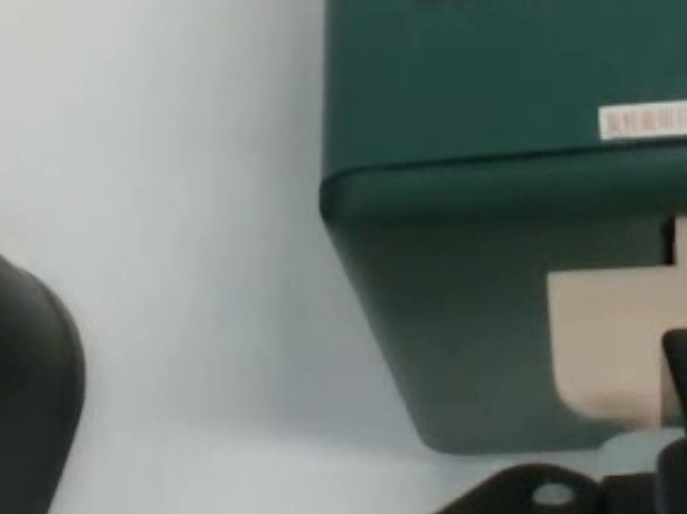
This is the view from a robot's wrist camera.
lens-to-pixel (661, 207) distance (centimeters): 22.7
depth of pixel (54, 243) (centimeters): 41.8
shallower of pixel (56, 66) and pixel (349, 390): pixel (349, 390)
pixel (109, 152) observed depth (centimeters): 42.7
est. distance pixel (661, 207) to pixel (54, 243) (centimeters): 23.1
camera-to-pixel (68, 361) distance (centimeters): 39.5
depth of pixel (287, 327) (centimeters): 39.1
